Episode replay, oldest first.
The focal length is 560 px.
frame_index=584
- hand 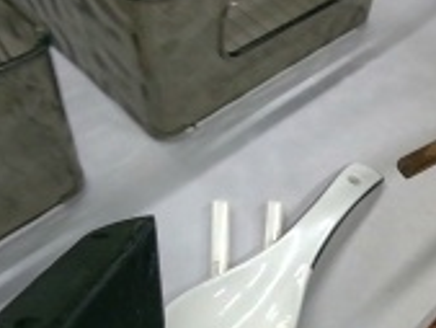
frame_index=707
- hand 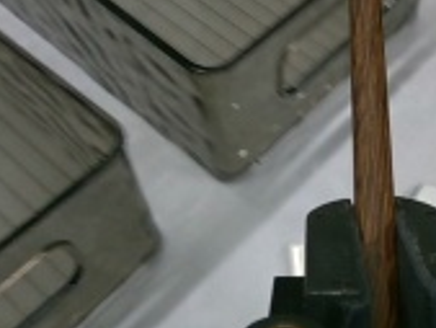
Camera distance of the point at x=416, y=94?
Roughly 0.272 metres.

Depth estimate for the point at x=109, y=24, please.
Roughly 0.226 metres.

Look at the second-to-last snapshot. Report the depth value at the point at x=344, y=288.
Roughly 0.218 metres.

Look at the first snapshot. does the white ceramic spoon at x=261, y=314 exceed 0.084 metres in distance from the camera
Yep.

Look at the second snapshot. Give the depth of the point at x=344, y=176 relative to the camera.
Roughly 0.252 metres.

